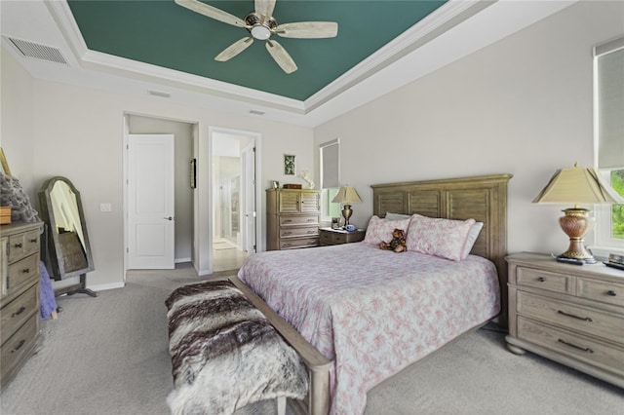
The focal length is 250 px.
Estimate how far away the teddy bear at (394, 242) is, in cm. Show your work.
Edges: (379, 245), (406, 245)
True size ≈ 30.6 cm
Size in pixels = 406 − 379 = 27 px
Distance from the camera = focal length × true size ÷ size in pixels = 250 × 30.6 ÷ 27 = 283.3 cm
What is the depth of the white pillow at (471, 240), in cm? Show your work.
Edges: (480, 221), (461, 259)
True size ≈ 41.1 cm
Size in pixels = √((480 − 461)² + (259 − 221)²) = 42 px
Distance from the camera = focal length × true size ÷ size in pixels = 250 × 41.1 ÷ 42 = 244.6 cm
